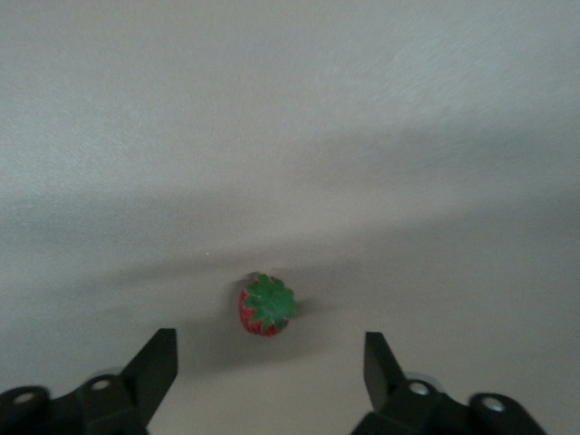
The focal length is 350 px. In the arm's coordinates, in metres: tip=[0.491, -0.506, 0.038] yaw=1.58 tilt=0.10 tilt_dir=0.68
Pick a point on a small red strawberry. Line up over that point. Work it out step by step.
Small red strawberry: at (266, 303)
Spot straight below the gripper: (270, 332)
Error right in the picture ≈ -0.002 m
Error up in the picture ≈ 0.016 m
Picture right, in the arm's axes = (cos(yaw), sin(yaw)) = (cos(1.58), sin(1.58)) = (-0.009, 1.000)
Picture up, in the arm's axes = (-sin(yaw), cos(yaw)) = (-1.000, -0.009)
Move = error right × picture right + error up × picture up = -0.002 × (-0.009, 1.000) + 0.016 × (-1.000, -0.009) = (-0.016, -0.002) m
Goal = tip + move = (0.491, -0.506) + (-0.016, -0.002) = (0.475, -0.508) m
Distance to move = √((-0.016)² + (-0.002)²) = 0.016 m
Lined up before moving (within 0.02 m)? 0.016 < 0.02, so yes
